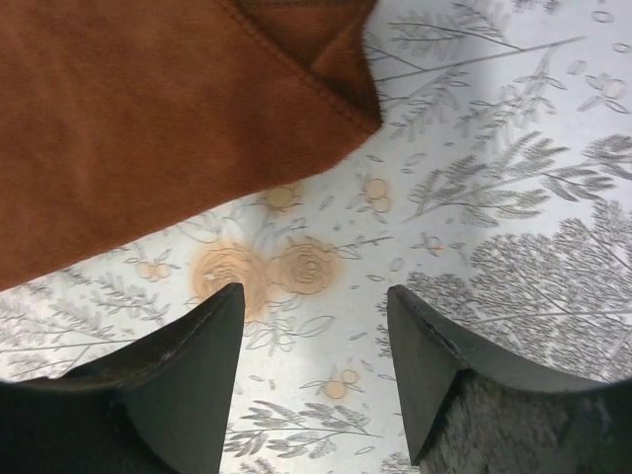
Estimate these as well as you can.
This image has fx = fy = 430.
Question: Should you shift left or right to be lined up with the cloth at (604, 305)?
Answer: right

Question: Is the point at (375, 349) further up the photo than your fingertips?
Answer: no

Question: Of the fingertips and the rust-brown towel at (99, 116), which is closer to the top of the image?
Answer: the rust-brown towel at (99, 116)

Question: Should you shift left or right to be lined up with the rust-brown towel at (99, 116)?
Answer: left

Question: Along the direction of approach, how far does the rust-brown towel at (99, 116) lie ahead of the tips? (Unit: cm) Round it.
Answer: 10

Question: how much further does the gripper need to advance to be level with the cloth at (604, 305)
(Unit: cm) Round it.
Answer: 2

